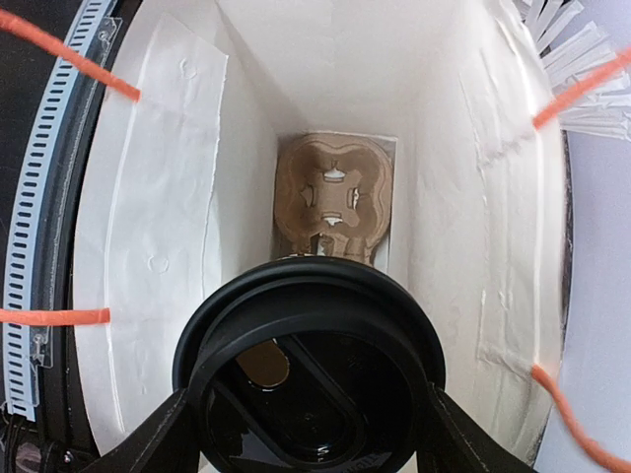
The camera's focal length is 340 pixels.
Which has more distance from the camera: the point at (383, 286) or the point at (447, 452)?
The point at (383, 286)
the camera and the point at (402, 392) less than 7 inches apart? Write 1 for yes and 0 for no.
1
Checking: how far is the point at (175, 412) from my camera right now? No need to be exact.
Approximately 3 inches
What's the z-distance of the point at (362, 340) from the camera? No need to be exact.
Approximately 3 inches
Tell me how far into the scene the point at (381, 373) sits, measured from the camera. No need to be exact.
Approximately 3 inches
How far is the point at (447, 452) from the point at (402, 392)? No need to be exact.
Approximately 1 inch
